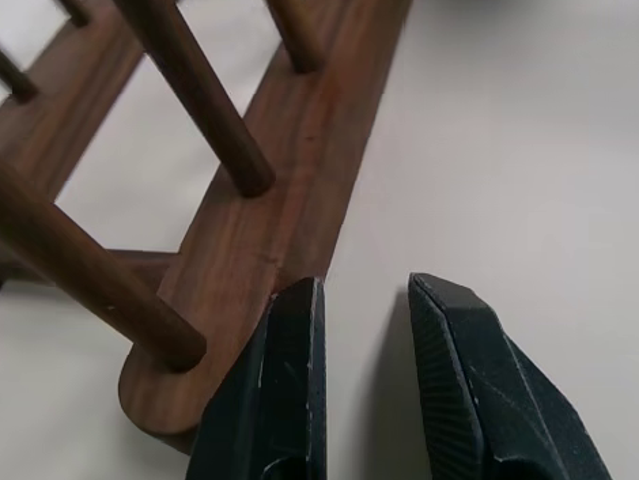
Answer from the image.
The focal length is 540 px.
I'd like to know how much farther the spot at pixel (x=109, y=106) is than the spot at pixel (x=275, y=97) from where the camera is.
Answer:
6.9 cm
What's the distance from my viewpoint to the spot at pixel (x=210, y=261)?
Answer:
10.4 cm
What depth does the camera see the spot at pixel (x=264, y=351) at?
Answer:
7.8 cm
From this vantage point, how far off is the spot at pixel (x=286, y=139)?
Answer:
11.8 cm
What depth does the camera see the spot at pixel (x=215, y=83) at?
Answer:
9.8 cm
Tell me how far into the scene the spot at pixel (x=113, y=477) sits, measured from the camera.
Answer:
10.8 cm
